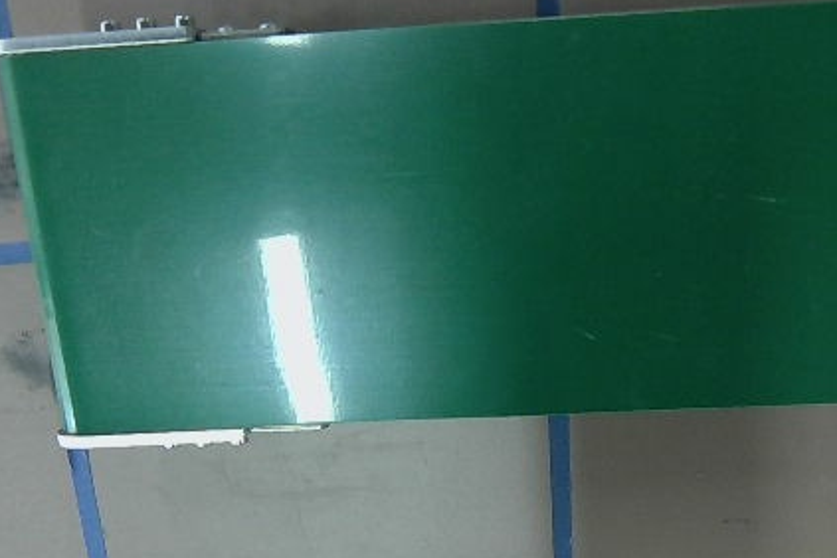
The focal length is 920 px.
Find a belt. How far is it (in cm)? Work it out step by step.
Pixel: (618, 210)
Endpoints: (541, 21), (561, 412)
Size in pixels = √((561 - 541)² + (412 - 21)²) = 392 px
Real size ≈ 14.9 cm
Distance from the camera = focal length × real size / size in pixels = 920 × 14.9 / 392 = 35.0 cm
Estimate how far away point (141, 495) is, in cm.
46.6
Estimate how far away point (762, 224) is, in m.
0.352
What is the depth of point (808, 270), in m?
0.356
